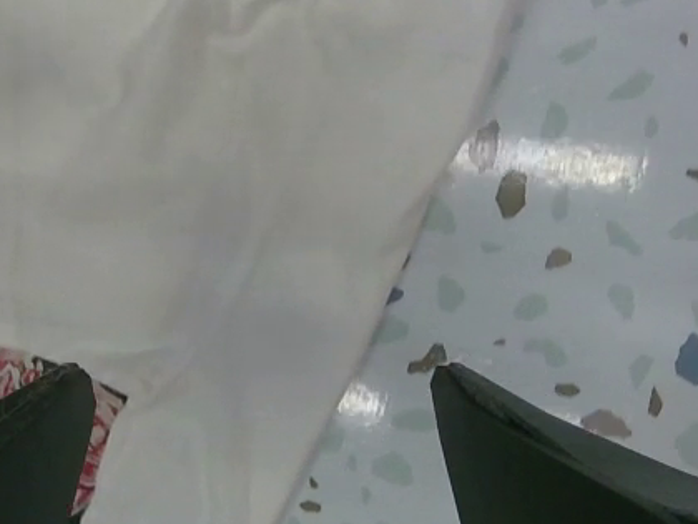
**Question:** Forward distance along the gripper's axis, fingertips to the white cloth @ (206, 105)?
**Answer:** around 17.8 centimeters

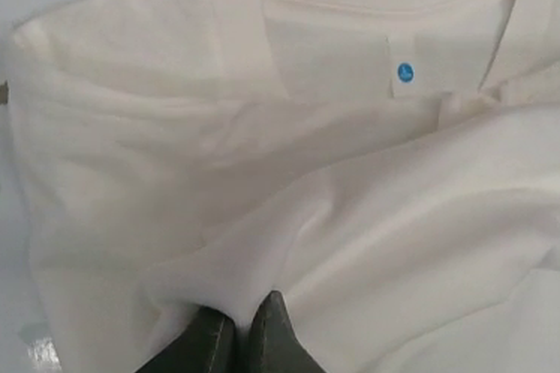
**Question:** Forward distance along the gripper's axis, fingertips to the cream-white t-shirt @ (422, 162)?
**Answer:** around 5.2 centimeters

